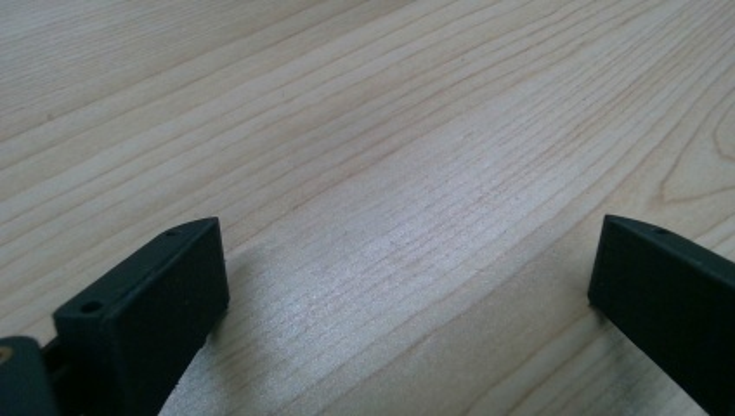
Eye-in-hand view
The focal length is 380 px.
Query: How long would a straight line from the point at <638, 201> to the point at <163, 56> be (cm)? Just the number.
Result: 18.0
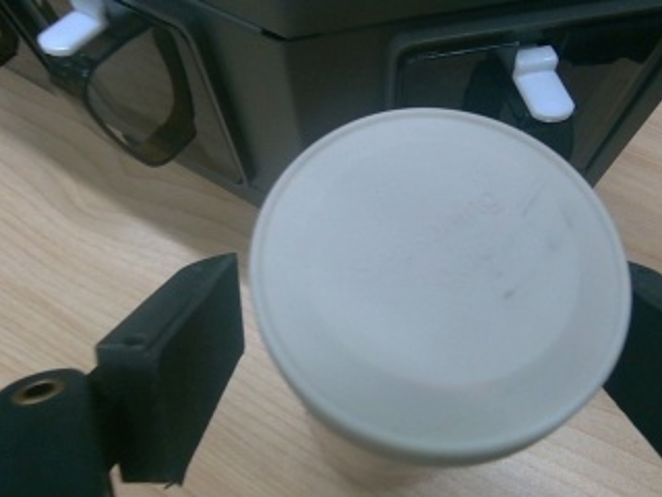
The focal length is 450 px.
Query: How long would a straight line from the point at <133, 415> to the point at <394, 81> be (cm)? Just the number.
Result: 9.8
